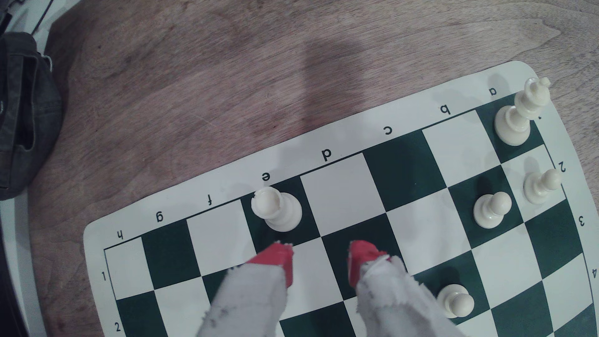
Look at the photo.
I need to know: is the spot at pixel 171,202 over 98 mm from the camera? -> Yep
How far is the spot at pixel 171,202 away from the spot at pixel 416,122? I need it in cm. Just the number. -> 16.1
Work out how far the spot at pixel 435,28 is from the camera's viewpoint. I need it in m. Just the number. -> 0.237
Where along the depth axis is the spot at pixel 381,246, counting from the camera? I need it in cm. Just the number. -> 20.5
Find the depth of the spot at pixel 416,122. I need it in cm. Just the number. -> 22.1
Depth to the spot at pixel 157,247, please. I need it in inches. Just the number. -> 8.9
